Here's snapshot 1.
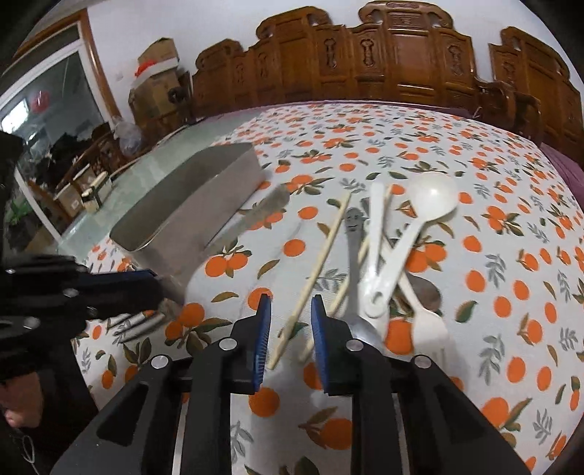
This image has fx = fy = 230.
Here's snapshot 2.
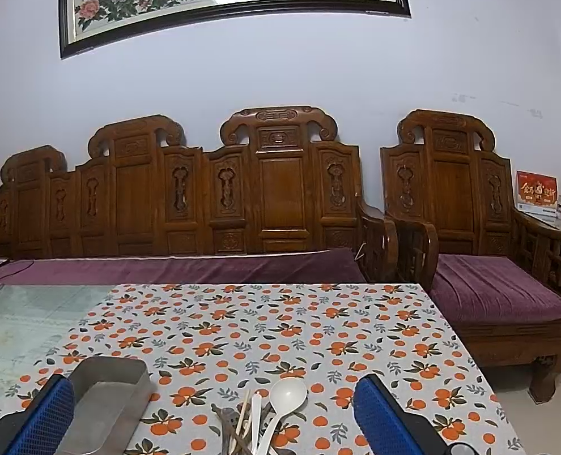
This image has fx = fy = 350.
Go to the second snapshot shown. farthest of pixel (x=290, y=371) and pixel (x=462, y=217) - pixel (x=462, y=217)
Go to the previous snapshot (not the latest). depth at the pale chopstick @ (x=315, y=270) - 7.2 inches
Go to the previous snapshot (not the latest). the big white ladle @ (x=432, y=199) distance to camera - 7.4 inches
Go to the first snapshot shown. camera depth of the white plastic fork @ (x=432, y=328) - 4.2 inches
